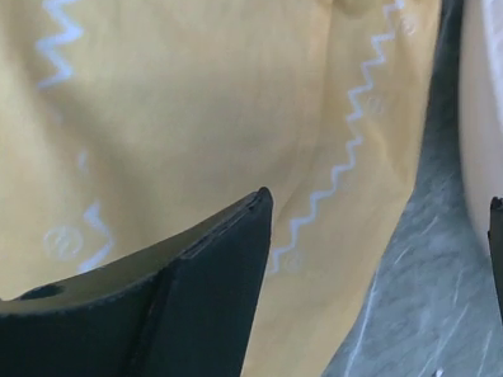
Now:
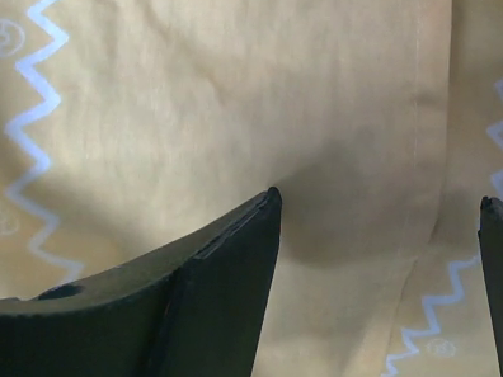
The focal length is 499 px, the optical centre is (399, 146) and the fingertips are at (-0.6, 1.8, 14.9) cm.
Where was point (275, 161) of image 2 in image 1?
[219, 105]
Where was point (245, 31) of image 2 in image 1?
[207, 20]
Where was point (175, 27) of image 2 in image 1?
[161, 6]
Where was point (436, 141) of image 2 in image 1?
[315, 114]
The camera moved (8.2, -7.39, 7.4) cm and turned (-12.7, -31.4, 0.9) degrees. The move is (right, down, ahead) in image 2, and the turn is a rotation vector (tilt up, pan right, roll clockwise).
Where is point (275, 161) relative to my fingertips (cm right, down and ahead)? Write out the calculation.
Match in image 1: (219, 105)
Lens distortion: small
Corrected for the turn = (219, 105) rotated by (12.7, 31.4, -0.9) degrees = (499, -8)
Disparity in x = 499 - 275 = 224 px
Pixels from centre = 499 - 399 = 100 px
Depth = (focal length × move right - pixels from centre × move ahead) / disparity = (499 × 8.2 - 100 × 7.4) / 224 = (4091.8 - 740) / 224 = 3351.8 / 224 = 15.0 cm
Right of the camera = (x - centre x) × depth / focal length = (275 - 399) × 15.0 / 499 = -3.7 cm
Down from the camera = (y - centre y) × depth / focal length = (161 - 146) × 15.0 / 499 = 0.5 cm
From the fingertips = (right, down, depth) - fingertips = (-3.7, 0.5, 15.0) - (-0.6, 1.8, 14.9) = (-3.1, -1.3, 0.1) cm
Between the fingers? maybe
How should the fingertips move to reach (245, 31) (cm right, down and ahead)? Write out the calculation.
Match in image 1: (207, 20)
Lens distortion: small
Corrected for the turn = (207, 20) rotated by (12.7, 31.4, -0.9) degrees = (485, -97)
Disparity in x = 485 - 245 = 240 px
Pixels from centre = 485 - 399 = 86 px
Depth = (focal length × move right - pixels from centre × move ahead) / disparity = (499 × 8.2 - 86 × 7.4) / 240 = (4091.8 - 636.4) / 240 = 3455.4 / 240 = 14.4 cm
Right of the camera = (x - centre x) × depth / focal length = (245 - 399) × 14.4 / 499 = -4.4 cm
Down from the camera = (y - centre y) × depth / focal length = (31 - 146) × 14.4 / 499 = -3.3 cm
From the fingertips = (right, down, depth) - fingertips = (-4.4, -3.3, 14.4) - (-0.6, 1.8, 14.9) = (-3.8, -5.1, -0.5) cm
Between the fingers? no
